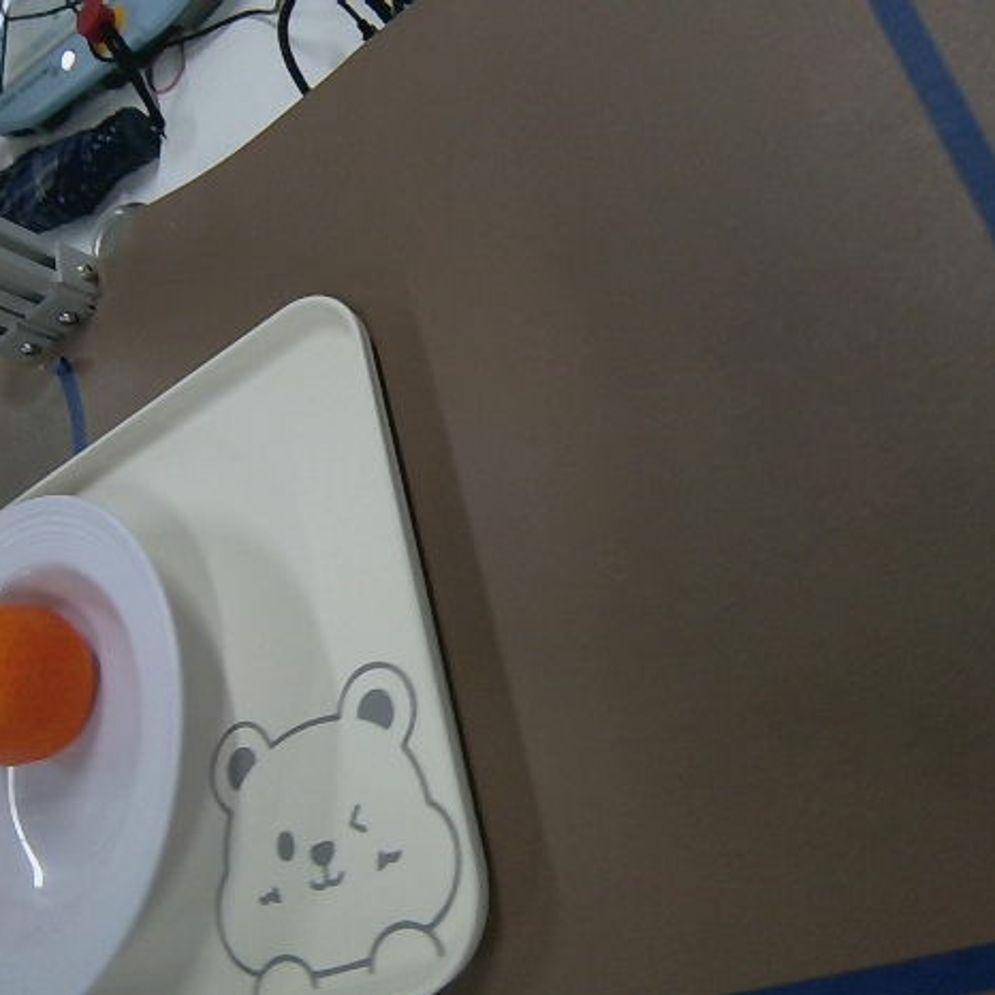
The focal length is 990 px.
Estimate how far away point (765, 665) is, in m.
0.281
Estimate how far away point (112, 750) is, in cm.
43.1
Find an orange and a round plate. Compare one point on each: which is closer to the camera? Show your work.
Orange: pixel (7, 688), depth ≈ 41.0 cm
Round plate: pixel (16, 874), depth ≈ 45.3 cm
Comparison: 41.0 < 45.3
Answer: orange
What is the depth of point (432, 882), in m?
0.326
